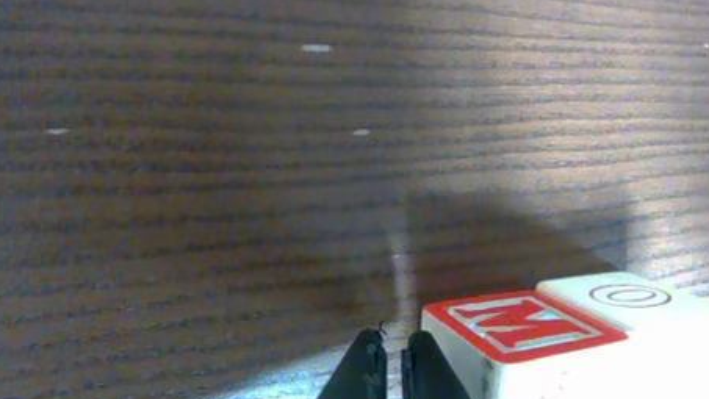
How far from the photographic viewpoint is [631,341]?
8.8cm

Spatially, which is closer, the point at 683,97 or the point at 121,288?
the point at 121,288

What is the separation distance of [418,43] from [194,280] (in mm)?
62

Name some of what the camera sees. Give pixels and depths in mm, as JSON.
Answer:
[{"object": "cream block", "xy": [579, 351], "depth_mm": 85}]

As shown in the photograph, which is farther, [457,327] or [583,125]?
[583,125]

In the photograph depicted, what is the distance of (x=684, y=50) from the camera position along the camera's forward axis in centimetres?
12.5

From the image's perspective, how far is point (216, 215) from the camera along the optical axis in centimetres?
9.3

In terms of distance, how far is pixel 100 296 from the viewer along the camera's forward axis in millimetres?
89

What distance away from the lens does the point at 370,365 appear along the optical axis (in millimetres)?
79

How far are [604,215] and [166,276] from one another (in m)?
0.101

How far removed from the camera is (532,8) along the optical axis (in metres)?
0.108

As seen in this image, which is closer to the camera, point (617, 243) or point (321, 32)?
point (321, 32)

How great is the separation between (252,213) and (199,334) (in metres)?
0.024

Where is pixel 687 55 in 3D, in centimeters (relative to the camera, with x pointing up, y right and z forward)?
(3.8, 8.8, 12.5)

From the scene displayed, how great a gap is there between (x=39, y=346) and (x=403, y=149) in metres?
0.072

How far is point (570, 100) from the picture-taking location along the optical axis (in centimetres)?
11.5

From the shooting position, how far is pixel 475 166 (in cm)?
10.9

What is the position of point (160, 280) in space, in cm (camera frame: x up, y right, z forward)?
(-1.4, -3.4, 9.2)
